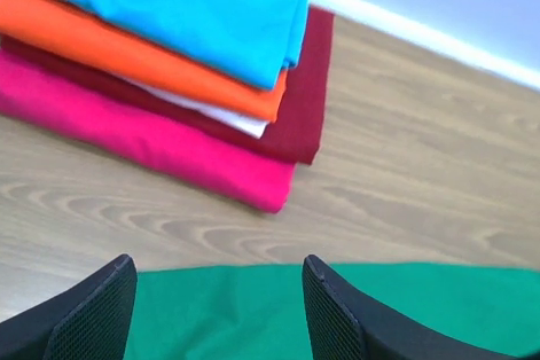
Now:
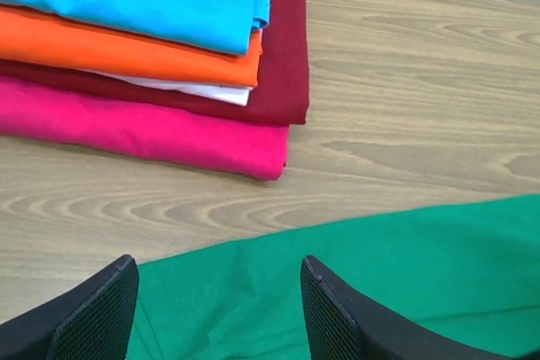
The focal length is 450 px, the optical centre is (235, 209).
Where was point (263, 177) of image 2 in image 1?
[263, 208]
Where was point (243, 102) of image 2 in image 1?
[258, 134]
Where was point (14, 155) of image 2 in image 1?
[22, 140]
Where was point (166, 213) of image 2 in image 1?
[163, 227]
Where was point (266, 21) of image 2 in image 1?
[295, 62]
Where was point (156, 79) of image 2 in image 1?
[180, 96]
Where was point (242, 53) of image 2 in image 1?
[268, 88]
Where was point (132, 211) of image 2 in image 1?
[130, 218]
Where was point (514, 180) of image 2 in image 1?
[492, 254]
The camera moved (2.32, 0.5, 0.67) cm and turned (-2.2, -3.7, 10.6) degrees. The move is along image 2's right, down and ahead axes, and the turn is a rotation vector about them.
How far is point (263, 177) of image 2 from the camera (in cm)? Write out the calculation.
Same point in image 1: (263, 208)
Lens distortion: small
Corrected for the turn = (263, 208) rotated by (2.2, 3.7, -10.6) degrees = (290, 183)
Shift in x = 290 - 263 = 27 px
Pixels from centre = 290 - 235 = 55 px
Depth = (focal length * move right - pixels from centre * move ahead) / shift = (450 * 2.32 - 55 * 0.67) / 27 = (1044 - 36.85) / 27 = 1007.15 / 27 = 37.3 cm
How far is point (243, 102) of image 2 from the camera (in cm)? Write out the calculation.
Same point in image 1: (258, 134)
Lens distortion: small
Corrected for the turn = (258, 134) rotated by (2.2, 3.7, -10.6) degrees = (271, 110)
Shift in x = 271 - 243 = 28 px
Pixels from centre = 271 - 235 = 36 px
Depth = (focal length * move right - pixels from centre * move ahead) / shift = (450 * 2.32 - 36 * 0.67) / 28 = (1044 - 24.12) / 28 = 1019.88 / 28 = 36.4 cm
